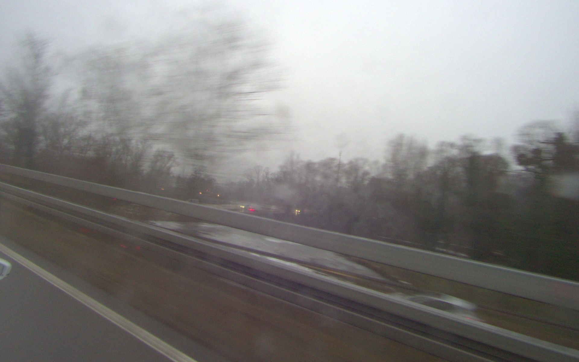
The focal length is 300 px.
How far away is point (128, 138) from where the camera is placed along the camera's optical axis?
1205cm

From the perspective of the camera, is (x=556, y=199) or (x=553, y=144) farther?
(x=553, y=144)

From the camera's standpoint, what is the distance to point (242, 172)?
10434 millimetres

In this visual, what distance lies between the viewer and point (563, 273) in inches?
1227

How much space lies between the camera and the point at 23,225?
6.16 meters

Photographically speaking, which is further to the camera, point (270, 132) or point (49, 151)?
point (49, 151)

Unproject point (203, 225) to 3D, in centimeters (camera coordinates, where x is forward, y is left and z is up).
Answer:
(405, 118, -47)

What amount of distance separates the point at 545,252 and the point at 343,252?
29.0 meters

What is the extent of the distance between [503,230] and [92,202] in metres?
45.8

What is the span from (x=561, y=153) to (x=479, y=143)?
31.1ft

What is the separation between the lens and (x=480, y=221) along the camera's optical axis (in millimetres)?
41943

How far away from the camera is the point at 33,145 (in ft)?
55.0

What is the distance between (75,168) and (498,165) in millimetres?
43183

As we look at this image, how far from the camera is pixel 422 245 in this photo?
55.6 metres

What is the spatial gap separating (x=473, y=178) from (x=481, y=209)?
4415 millimetres

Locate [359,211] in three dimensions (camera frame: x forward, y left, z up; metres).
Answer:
(72.17, -16.70, -5.29)

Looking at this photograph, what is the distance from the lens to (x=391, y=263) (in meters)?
46.8

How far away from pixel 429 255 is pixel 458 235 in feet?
21.3

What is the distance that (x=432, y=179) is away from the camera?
50.2 m

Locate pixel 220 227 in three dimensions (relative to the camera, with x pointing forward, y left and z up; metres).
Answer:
(3.77, 0.90, -0.47)

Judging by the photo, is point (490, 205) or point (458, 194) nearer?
point (490, 205)

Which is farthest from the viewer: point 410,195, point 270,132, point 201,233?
point 410,195

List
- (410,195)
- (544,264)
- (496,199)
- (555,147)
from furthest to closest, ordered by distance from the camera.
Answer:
(410,195), (496,199), (555,147), (544,264)
